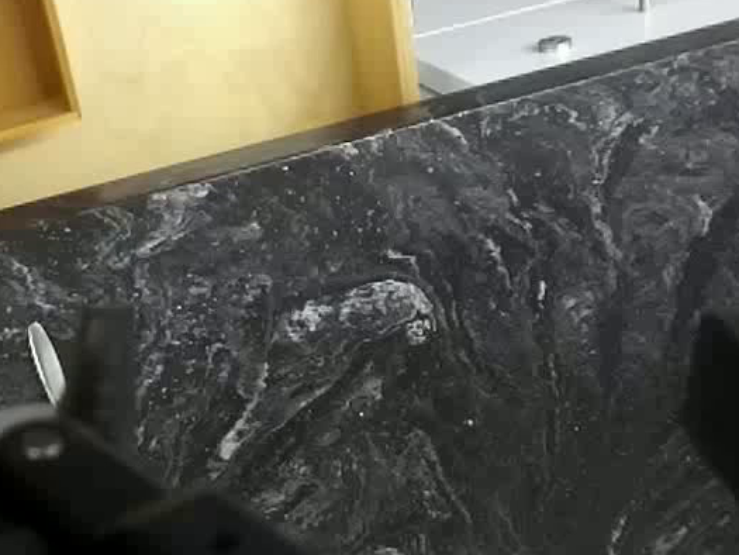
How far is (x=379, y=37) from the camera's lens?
0.679 meters

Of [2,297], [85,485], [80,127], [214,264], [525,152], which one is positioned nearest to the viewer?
[85,485]

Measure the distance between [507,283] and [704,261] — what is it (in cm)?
14.3

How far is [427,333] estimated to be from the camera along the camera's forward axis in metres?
0.652

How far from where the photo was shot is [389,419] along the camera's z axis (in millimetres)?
667

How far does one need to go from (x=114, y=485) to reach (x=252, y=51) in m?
0.618

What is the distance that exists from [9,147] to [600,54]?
0.380 meters

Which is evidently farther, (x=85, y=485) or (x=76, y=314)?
(x=76, y=314)

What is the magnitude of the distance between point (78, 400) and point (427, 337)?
0.533 m

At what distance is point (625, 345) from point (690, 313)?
5.0 cm

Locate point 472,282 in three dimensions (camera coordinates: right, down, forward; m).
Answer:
(0.061, 0.003, 0.651)

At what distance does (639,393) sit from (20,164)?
0.445m

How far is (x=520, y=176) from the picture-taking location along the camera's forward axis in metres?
0.635

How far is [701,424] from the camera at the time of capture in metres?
0.167

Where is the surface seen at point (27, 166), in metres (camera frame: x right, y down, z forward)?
(-0.225, -0.073, 0.656)

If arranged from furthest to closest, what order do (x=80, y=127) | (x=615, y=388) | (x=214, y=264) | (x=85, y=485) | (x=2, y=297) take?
(x=615, y=388), (x=80, y=127), (x=214, y=264), (x=2, y=297), (x=85, y=485)

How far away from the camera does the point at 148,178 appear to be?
0.572 metres

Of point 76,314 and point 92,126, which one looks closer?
point 76,314

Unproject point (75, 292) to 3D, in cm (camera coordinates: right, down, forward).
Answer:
(-16.2, 0.8, 55.3)

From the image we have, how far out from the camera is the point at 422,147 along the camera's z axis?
602 millimetres

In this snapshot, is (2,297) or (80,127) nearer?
(2,297)

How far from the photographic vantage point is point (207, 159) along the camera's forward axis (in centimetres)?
58.3

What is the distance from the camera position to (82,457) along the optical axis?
0.364ft
